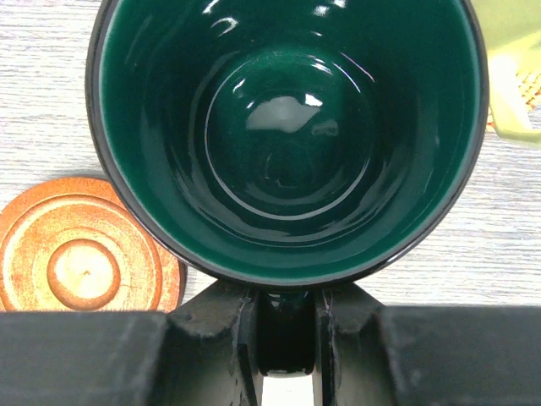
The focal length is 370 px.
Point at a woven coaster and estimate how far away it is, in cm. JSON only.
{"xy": [537, 82], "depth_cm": 19.6}
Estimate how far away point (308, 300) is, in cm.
10.3
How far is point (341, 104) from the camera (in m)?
0.132
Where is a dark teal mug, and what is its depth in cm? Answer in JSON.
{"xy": [287, 112], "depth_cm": 13.4}
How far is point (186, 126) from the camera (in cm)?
12.2
